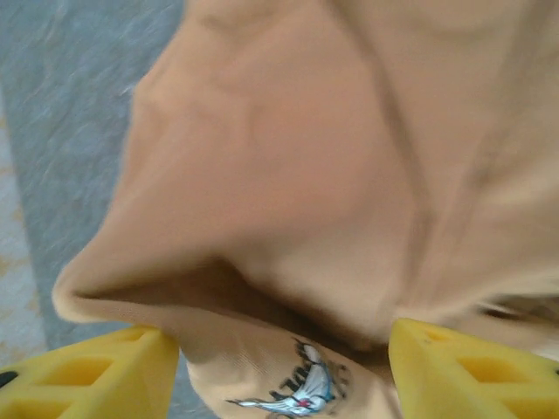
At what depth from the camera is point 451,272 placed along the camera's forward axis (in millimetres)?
173

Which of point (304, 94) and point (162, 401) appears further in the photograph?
point (304, 94)

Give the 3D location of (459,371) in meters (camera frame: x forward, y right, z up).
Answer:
(0.064, 0.033, -0.031)

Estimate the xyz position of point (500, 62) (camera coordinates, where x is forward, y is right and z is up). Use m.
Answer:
(0.155, 0.100, 0.066)

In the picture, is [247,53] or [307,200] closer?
[307,200]

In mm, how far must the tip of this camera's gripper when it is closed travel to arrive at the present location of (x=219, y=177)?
114

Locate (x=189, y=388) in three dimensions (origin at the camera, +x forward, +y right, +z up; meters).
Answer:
(0.315, -0.087, -0.170)

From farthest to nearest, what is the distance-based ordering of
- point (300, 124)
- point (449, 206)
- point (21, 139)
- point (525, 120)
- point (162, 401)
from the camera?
point (21, 139)
point (300, 124)
point (449, 206)
point (525, 120)
point (162, 401)

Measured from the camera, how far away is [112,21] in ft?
1.01

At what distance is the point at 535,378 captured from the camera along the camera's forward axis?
0.06 meters

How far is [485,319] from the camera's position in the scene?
168 mm

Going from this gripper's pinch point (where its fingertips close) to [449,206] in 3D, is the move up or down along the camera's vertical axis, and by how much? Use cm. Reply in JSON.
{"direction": "up", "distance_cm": 3.5}

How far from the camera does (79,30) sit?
1.114ft

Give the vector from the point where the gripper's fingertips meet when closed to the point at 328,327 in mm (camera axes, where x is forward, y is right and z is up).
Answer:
(109, 27, -37)

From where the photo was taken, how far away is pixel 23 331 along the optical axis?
19.33 inches

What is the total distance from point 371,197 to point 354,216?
14 millimetres

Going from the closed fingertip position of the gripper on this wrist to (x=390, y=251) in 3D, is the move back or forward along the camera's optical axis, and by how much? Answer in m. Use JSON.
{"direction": "forward", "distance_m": 0.092}

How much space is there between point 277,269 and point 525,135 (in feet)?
0.45

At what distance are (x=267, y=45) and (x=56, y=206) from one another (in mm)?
356

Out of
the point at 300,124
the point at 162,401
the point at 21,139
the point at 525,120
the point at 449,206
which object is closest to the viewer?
the point at 162,401

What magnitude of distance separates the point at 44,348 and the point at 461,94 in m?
0.61

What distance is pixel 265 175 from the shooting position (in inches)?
7.56

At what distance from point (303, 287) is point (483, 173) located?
11.0 cm

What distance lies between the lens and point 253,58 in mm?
211

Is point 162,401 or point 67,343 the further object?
point 67,343

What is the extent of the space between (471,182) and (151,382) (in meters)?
0.16

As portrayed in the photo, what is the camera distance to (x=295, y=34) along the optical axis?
20.0 centimetres
